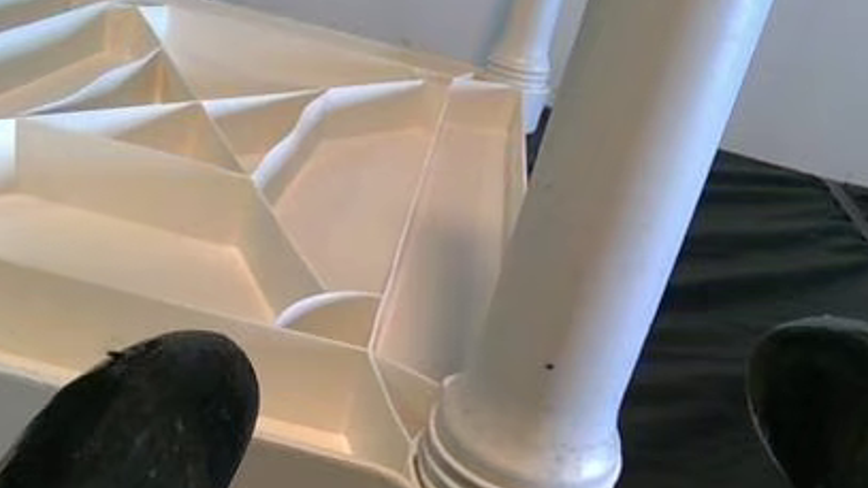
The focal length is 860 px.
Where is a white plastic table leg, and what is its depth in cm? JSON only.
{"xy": [517, 461], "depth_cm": 20.3}
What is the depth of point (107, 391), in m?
0.076
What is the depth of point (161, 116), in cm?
42.2
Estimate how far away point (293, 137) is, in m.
0.440
